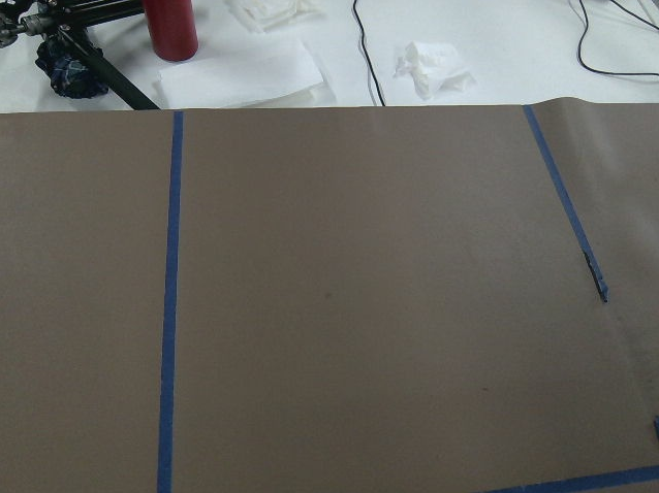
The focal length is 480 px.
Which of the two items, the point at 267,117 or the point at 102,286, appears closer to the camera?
the point at 102,286

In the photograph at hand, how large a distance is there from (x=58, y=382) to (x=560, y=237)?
473 millimetres

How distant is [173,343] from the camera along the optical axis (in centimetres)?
39.6

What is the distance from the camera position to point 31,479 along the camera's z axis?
340mm

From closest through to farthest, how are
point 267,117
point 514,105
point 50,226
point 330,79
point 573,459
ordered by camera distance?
point 573,459 < point 50,226 < point 267,117 < point 514,105 < point 330,79

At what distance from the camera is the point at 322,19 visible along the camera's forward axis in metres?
0.768

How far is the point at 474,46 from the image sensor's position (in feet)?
2.542

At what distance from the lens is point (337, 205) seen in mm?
477

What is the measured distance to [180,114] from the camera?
0.510 meters

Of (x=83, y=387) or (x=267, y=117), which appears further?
(x=267, y=117)

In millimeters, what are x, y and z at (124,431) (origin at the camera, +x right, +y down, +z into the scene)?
(-155, 140, 361)

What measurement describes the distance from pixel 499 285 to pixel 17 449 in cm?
41.8

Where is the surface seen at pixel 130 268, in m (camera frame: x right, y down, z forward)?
(-0.175, 0.020, 0.424)

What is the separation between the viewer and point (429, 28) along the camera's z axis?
784 millimetres

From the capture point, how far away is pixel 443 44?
0.762 m

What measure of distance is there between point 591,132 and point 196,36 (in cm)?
54.3

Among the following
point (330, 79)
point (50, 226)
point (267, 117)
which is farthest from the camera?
point (330, 79)

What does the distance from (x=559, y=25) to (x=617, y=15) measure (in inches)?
4.94

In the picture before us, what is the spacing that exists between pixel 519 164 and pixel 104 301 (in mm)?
437

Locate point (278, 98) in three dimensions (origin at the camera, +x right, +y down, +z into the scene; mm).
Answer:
(-72, -208, 676)

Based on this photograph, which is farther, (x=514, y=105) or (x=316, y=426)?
(x=514, y=105)

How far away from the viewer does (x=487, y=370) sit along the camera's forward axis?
0.412 metres

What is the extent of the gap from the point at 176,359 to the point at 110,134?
25.0cm
